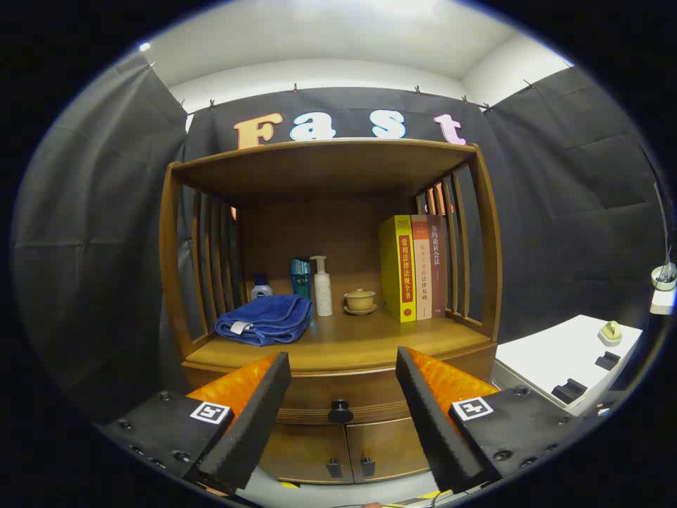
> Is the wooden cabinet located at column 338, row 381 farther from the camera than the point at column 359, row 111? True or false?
false
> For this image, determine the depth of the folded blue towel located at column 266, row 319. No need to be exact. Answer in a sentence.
The folded blue towel located at column 266, row 319 lies at roughly 0.44 metres from the camera.
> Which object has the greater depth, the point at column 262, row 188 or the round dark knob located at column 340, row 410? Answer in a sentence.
Of the point at column 262, row 188 and the round dark knob located at column 340, row 410, the more distant from the viewpoint is the point at column 262, row 188.
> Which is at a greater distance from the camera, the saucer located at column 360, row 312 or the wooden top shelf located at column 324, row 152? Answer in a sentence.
Between the saucer located at column 360, row 312 and the wooden top shelf located at column 324, row 152, the object deeper in the scene is the saucer.
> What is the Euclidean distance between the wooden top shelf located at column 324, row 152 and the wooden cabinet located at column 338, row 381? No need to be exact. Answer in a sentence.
The estimated distance from the wooden cabinet located at column 338, row 381 to the wooden top shelf located at column 324, row 152 is 0.45 metres.
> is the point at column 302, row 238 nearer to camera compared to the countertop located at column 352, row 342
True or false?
false
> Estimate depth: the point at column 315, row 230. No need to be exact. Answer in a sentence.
As far as I can tell, the point at column 315, row 230 is 0.72 metres from the camera.
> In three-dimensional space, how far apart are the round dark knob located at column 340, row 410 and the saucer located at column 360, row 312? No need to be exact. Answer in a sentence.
The 3D distance between the round dark knob located at column 340, row 410 and the saucer located at column 360, row 312 comes to 0.36 metres.
